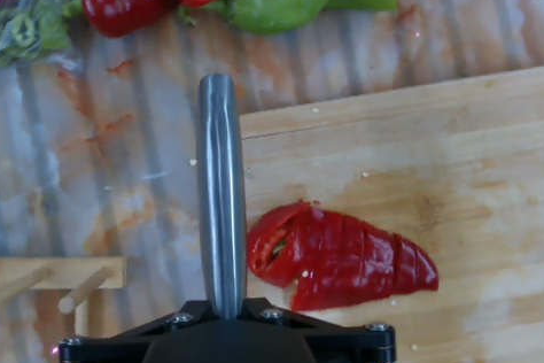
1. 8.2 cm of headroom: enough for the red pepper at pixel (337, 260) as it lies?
yes
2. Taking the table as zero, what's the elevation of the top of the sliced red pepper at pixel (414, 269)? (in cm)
The top of the sliced red pepper at pixel (414, 269) is 2.7 cm above the table.
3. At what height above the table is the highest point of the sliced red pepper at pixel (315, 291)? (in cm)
Measured up from the table, the highest point of the sliced red pepper at pixel (315, 291) is at 3.1 cm.
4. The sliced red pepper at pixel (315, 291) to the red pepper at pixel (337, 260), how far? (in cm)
A string stretched from the sliced red pepper at pixel (315, 291) to the red pepper at pixel (337, 260) would measure 2.7 cm.
